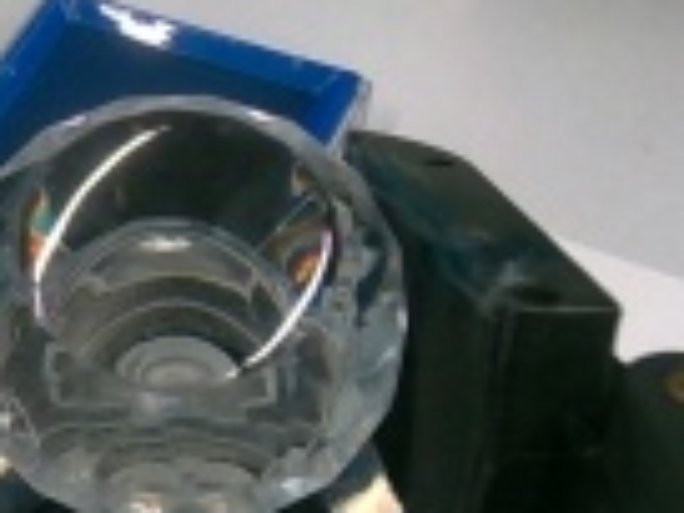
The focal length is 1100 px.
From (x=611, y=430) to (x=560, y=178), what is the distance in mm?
193

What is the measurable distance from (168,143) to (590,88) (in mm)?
204

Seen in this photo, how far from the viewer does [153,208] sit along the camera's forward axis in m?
0.103

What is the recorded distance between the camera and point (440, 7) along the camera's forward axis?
30.5cm

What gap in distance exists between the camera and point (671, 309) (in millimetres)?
254

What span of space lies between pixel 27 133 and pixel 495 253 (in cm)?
18.2

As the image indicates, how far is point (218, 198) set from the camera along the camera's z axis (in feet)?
0.340

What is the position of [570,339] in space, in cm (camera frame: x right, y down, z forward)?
(1.6, 0.6, 8.5)

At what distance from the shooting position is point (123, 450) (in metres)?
0.087

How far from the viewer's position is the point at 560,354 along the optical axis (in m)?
0.086

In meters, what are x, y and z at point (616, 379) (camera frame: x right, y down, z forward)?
(0.019, 0.009, 0.087)

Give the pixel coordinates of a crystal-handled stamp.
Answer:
[178,319]

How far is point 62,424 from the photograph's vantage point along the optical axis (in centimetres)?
8.8

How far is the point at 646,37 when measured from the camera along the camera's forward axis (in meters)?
0.302
